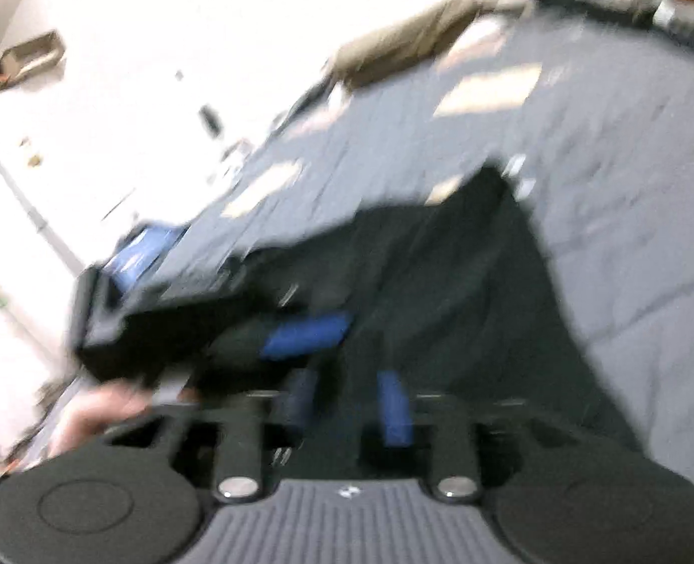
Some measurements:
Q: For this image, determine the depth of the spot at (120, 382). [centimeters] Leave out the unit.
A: 19.8
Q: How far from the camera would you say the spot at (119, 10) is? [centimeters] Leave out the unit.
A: 136.1
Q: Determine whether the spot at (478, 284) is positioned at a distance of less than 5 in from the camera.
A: nope
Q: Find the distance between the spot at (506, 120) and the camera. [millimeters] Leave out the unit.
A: 459
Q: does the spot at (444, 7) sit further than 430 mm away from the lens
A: yep
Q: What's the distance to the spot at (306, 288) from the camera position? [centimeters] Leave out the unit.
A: 34.4
